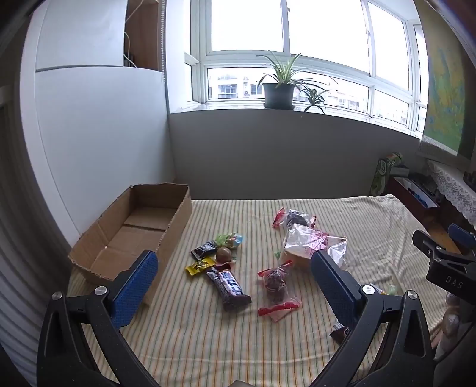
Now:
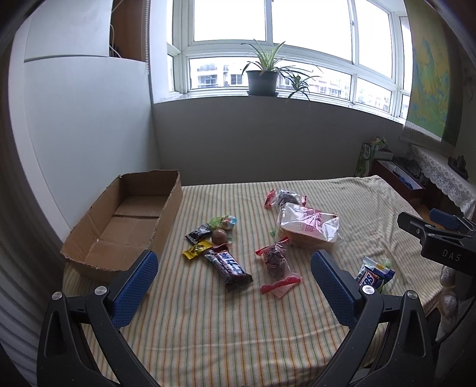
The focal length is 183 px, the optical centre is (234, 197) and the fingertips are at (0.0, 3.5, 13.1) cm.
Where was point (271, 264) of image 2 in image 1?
[271, 287]
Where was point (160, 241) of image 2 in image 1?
[165, 255]
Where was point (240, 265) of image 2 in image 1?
[240, 286]
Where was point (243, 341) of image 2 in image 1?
[234, 360]
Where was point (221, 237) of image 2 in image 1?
[225, 255]
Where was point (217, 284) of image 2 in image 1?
[215, 302]
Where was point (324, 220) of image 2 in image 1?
[330, 244]
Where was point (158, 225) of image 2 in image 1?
[164, 237]
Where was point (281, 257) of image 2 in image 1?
[281, 282]
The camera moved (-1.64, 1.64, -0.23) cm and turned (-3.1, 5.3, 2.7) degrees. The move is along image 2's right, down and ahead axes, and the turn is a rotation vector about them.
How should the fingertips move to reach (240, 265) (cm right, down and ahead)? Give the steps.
Match in image 1: (240, 286)
Lens distortion: small
With the camera's turn undone = (240, 286) rotated by (3.1, -5.3, -2.7) degrees = (227, 274)
Disparity in x = 227 − 240 = -13 px
Pixels from centre = 227 − 234 = -7 px
Depth = (focal length × move right − pixels from centre × move ahead) ÷ disparity = (183 × (-1.64) − (-7) × (-0.23)) ÷ (-13) = (-300.12 − 1.61) ÷ (-13) = -301.73 ÷ (-13) = 23.2 cm
Right of the camera ≈ 0.8 cm
Down from the camera ≈ 9.1 cm
From the fingertips = (right, down, depth) − fingertips = (0.8, 9.1, 23.2) − (0.0, 3.5, 13.1) = (0.8, 5.6, 10.1) cm
If I closed now, would that point be between the fingertips? no
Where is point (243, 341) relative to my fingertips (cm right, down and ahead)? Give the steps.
Match in image 1: (234, 360)
Lens distortion: large, but it has little effect on this depth
With the camera's turn undone = (234, 360) rotated by (3.1, -5.3, -2.7) degrees = (225, 344)
Disparity in x = 225 − 243 = -18 px
Pixels from centre = 225 − 234 = -9 px
Depth = (focal length × move right − pixels from centre × move ahead) ÷ disparity = (183 × (-1.64) − (-9) × (-0.23)) ÷ (-18) = (-300.12 − 2.07) ÷ (-18) = -302.19 ÷ (-18) = 16.8 cm
Right of the camera ≈ 1.1 cm
Down from the camera ≈ 17.2 cm
From the fingertips = (right, down, depth) − fingertips = (1.1, 17.2, 16.8) − (0.0, 3.5, 13.1) = (1.1, 13.7, 3.7) cm
If I closed now, would that point be between the fingertips? no
